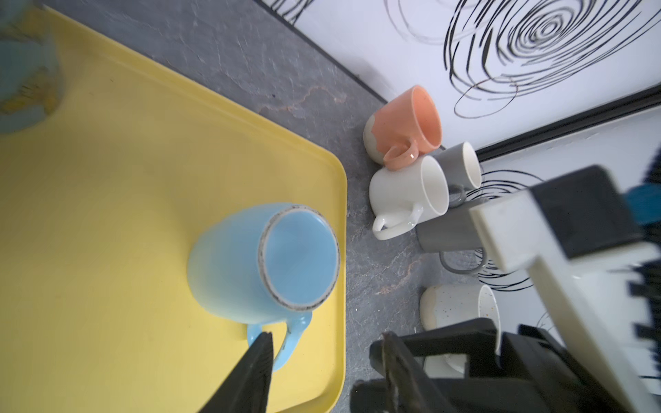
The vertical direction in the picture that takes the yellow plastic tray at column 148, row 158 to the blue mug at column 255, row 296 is down.
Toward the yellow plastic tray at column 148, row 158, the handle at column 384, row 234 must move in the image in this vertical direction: up.
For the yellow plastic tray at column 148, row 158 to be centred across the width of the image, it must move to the right.
